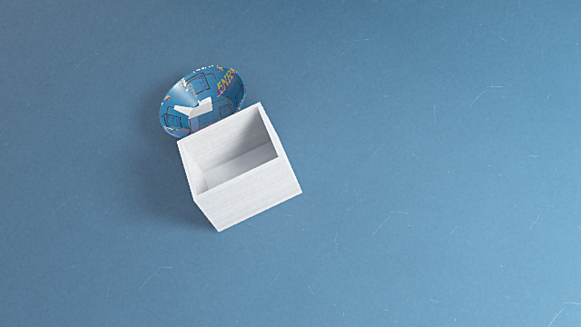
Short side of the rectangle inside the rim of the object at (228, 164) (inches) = 3.4
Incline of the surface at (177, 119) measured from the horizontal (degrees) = 48
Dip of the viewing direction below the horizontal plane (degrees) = 50
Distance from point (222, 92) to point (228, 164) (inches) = 4.9
